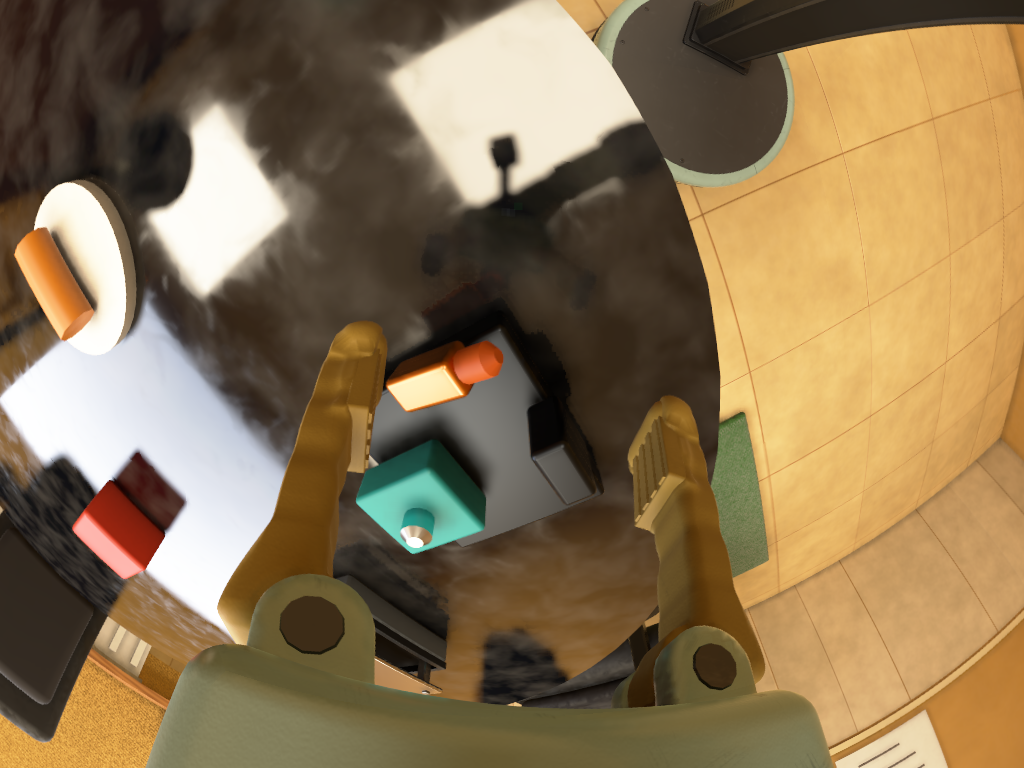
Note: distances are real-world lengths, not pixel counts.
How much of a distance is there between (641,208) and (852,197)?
1.200 meters

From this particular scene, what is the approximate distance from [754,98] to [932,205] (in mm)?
951

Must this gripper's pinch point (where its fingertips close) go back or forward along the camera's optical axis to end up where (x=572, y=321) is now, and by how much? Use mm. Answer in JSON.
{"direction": "forward", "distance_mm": 68}

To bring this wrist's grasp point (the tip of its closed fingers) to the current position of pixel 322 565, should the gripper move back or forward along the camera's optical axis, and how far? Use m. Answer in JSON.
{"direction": "back", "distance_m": 0.075}

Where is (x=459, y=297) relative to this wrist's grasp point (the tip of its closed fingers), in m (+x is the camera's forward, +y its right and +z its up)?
(0.061, -0.026, 0.046)

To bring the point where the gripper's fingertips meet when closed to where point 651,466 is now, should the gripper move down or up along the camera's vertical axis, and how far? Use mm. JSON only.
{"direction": "down", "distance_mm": 19}

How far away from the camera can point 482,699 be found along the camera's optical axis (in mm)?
477

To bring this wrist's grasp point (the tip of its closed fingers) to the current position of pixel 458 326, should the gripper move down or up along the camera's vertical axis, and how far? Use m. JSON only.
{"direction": "up", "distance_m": 0.033}

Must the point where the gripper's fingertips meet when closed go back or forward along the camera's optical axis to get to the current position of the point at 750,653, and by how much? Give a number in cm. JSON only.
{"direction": "back", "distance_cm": 7.6}

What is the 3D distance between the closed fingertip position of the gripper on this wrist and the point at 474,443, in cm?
8.3

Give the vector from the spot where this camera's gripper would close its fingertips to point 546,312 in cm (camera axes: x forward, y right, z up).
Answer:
(6.5, 1.5, 3.9)

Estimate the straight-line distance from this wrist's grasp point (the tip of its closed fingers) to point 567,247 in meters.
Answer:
0.086

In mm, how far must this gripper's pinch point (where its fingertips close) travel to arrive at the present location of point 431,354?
49

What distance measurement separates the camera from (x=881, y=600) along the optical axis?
4.604 feet

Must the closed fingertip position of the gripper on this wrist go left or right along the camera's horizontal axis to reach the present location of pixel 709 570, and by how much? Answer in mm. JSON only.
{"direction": "right", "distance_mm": 41}

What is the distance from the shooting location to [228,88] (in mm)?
135

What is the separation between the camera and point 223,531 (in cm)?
29.0

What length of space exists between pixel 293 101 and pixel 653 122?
2.243 feet

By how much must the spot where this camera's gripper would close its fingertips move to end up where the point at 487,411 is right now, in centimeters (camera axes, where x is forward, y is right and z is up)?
(6.7, -1.3, -0.8)

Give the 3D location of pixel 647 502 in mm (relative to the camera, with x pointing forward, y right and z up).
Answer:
(109, 37, -33)
